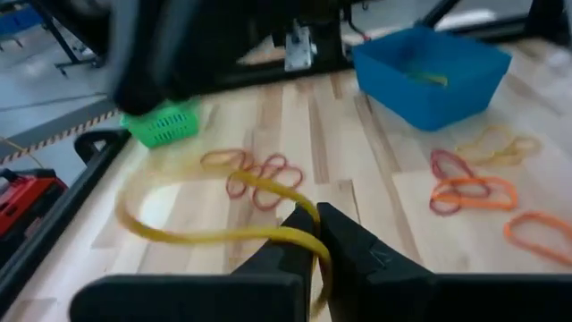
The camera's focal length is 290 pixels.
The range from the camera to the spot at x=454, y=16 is 60.8 centimeters.
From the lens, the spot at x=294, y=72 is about 54.1 centimeters away.
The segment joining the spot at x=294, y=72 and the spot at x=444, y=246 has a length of 39.9 centimeters.
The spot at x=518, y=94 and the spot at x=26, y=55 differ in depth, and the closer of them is the spot at x=518, y=94.
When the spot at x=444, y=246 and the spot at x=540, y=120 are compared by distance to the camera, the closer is the spot at x=444, y=246.
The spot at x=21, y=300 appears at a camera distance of 29.3 centimeters.
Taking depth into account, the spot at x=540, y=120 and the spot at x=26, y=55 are 644.8 centimeters apart.
